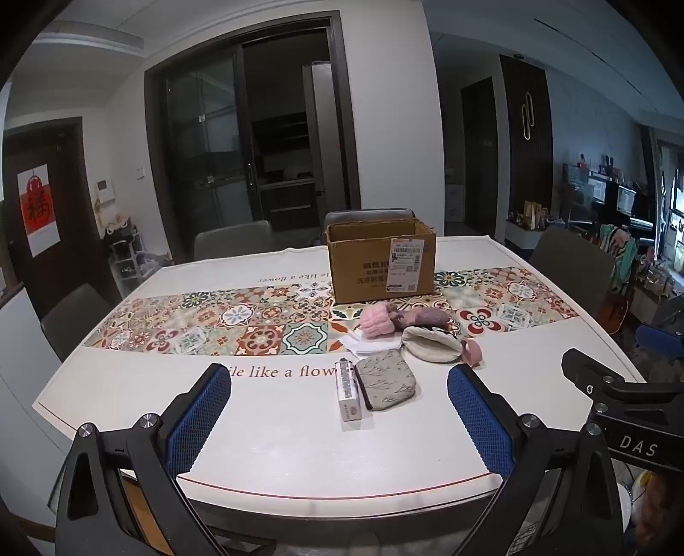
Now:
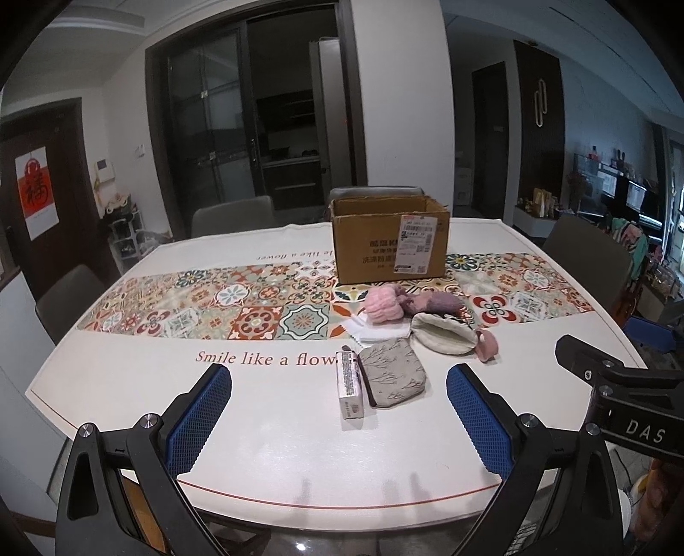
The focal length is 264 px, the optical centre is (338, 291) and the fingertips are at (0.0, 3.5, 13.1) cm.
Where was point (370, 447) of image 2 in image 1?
[369, 445]
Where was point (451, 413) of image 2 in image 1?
[448, 413]
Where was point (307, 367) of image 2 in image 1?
[309, 377]
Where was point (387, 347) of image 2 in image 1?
[380, 358]
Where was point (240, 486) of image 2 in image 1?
[248, 482]
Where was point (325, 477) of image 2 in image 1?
[329, 471]
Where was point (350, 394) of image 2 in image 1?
[349, 397]
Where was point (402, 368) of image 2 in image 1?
[394, 376]
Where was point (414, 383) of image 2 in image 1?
[405, 388]
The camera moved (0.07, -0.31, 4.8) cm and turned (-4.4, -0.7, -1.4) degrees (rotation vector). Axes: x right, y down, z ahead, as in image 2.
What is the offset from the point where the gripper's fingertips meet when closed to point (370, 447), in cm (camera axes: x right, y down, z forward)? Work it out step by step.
Same point in image 1: (369, 445)
Lens distortion: large, but it mostly cancels out here
Corrected for the turn = (369, 445) rotated by (4.4, 0.7, 1.4) degrees = (368, 420)
Disparity in y = 420 - 447 = -27 px
Pixels from centre = 420 - 291 = 129 px
Depth = (focal length · move down - pixels from centre · move ahead) / disparity = (264 · (-0.31) - 129 · 4.8) / (-27) = (-81.84 - 619.2) / (-27) = -701.04 / (-27) = 26.0 cm
Right of the camera ≈ 3.6 cm
Down from the camera ≈ 17.8 cm
From the fingertips = (right, down, depth) - fingertips = (3.6, 17.8, 26.0) - (0.0, 3.5, 13.1) = (3.6, 14.3, 12.9) cm
Between the fingers? no
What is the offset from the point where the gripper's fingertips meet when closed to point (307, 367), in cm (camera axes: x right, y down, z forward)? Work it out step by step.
Same point in image 1: (309, 377)
Lens distortion: too large to triangulate
Depth by eye ≈ 37.4 cm
Right of the camera ≈ -4.7 cm
Down from the camera ≈ 11.2 cm
From the fingertips = (right, down, depth) - fingertips = (-4.7, 11.2, 37.4) - (0.0, 3.5, 13.1) = (-4.7, 7.7, 24.3) cm
Between the fingers? no
